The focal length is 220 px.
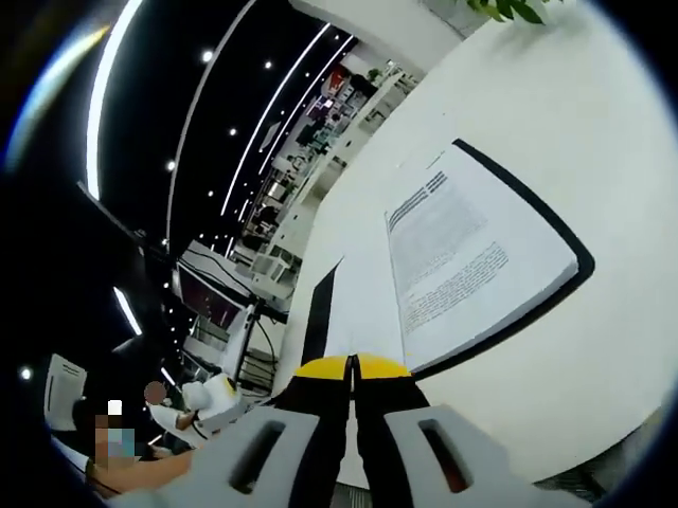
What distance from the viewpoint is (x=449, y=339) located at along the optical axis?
0.175 metres

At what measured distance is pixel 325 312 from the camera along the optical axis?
456 millimetres

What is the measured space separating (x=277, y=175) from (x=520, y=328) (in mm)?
6481

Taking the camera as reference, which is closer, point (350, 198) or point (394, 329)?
point (394, 329)

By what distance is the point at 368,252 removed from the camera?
0.409 m

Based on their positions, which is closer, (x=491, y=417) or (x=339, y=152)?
(x=491, y=417)

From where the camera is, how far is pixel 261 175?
18.419 ft

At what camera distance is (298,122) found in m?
5.618

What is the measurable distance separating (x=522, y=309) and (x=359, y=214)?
48.2cm

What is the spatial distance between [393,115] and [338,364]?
102.0cm

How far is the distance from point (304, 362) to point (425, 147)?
1.719 feet

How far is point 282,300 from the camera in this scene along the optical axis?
3.798 m

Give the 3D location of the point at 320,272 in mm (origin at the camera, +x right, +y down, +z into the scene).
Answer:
(-76, 36, 621)

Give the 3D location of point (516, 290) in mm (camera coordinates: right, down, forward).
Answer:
(131, 24, 137)

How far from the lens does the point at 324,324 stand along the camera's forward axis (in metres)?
0.432

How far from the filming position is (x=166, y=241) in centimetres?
316.1

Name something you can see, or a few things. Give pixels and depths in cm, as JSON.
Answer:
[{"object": "printed page", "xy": [466, 255], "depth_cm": 20.1}]
